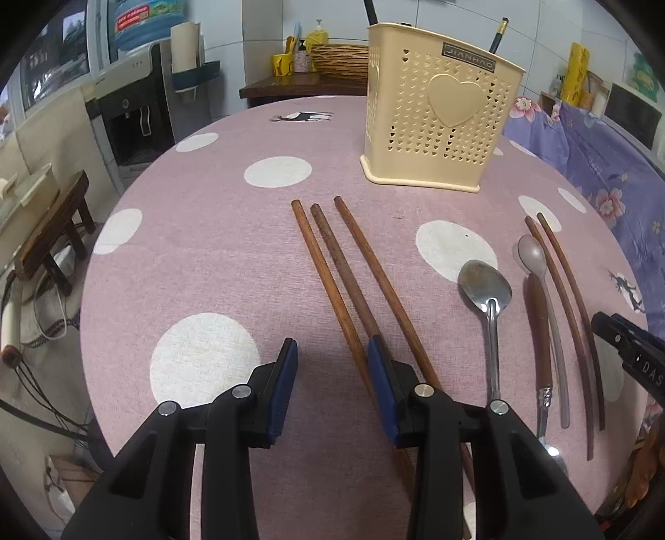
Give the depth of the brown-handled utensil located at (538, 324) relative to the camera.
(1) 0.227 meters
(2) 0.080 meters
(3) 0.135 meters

(3)

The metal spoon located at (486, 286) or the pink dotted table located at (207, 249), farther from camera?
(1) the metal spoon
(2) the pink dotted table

(2)

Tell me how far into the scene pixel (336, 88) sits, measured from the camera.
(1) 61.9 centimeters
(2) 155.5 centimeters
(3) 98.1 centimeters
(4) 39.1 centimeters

(1)

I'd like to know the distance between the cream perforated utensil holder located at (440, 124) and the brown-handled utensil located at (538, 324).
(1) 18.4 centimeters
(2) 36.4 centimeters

(1)

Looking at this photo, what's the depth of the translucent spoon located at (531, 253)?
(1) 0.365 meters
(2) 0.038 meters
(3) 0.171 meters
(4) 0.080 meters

(3)

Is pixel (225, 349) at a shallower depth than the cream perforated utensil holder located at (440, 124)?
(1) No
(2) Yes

(2)

